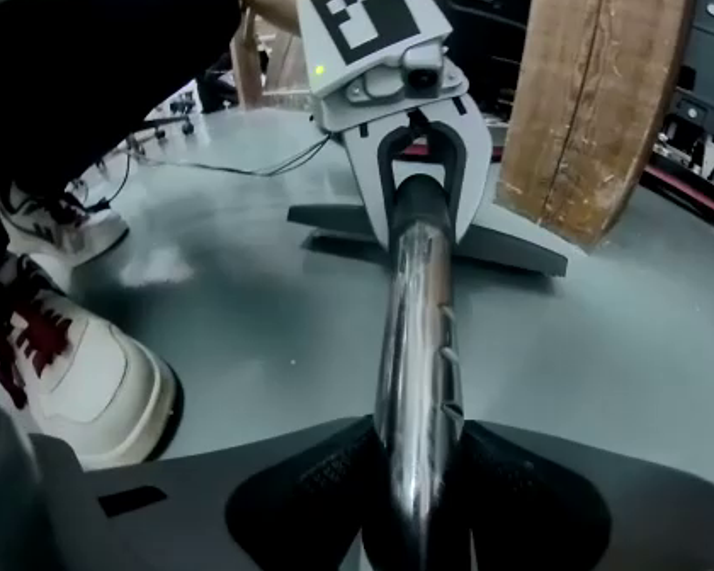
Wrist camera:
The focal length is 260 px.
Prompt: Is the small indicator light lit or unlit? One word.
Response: lit

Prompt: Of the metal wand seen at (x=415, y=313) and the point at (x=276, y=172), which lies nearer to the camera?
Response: metal wand seen at (x=415, y=313)

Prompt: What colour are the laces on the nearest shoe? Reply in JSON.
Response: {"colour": "dark red"}

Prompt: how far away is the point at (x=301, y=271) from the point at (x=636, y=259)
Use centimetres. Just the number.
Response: 40.9

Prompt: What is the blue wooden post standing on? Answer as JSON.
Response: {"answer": "the floor", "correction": "the wooden post is brown, not blue"}

